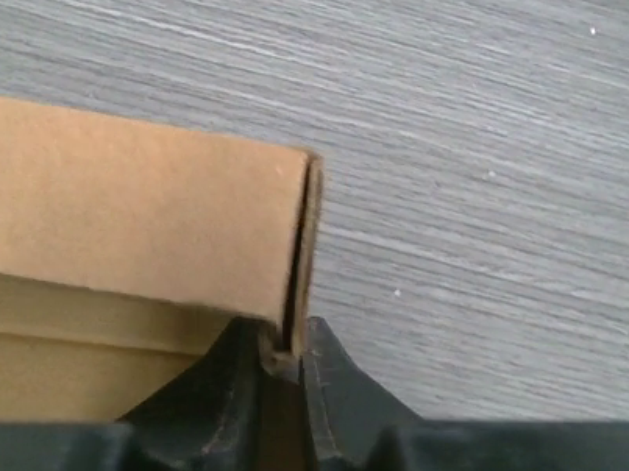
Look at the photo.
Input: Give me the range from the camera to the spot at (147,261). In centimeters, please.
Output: 9.3 centimeters.
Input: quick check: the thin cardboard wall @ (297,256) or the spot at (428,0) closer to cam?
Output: The thin cardboard wall @ (297,256).
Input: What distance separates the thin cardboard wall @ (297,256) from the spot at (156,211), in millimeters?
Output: 24 millimeters.
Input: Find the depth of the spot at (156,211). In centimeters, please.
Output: 9.6 centimeters.
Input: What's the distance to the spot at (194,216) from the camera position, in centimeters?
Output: 9.7 centimeters.
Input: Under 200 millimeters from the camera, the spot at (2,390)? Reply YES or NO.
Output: YES.
